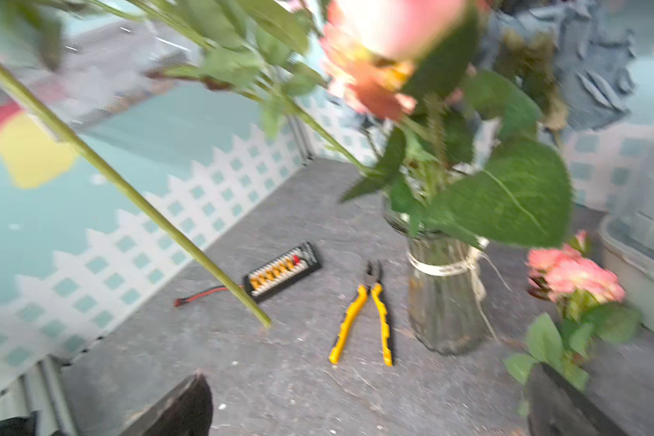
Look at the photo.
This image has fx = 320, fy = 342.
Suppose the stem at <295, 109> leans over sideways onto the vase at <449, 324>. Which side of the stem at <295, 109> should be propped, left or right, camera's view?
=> Right
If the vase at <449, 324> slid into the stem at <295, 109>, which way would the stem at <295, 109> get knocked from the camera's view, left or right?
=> Left
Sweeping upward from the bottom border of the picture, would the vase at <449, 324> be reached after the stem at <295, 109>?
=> No
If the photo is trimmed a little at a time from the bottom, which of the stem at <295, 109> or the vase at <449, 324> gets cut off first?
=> The vase
